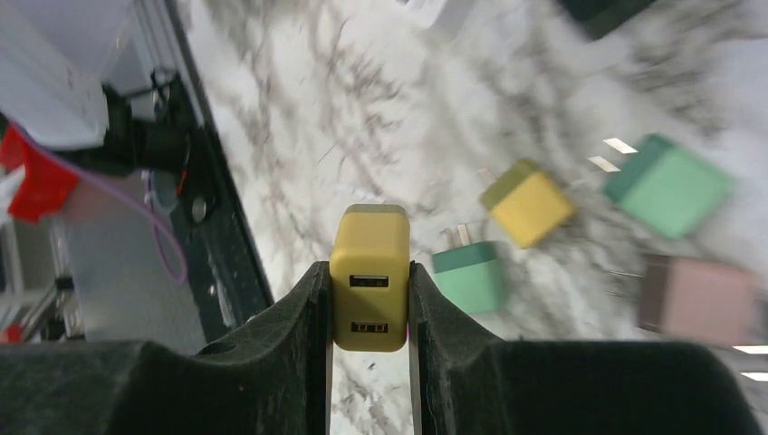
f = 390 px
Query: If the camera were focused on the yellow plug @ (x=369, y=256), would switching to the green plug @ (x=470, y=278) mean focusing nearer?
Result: no
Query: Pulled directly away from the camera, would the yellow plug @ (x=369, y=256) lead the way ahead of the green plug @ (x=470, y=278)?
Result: no
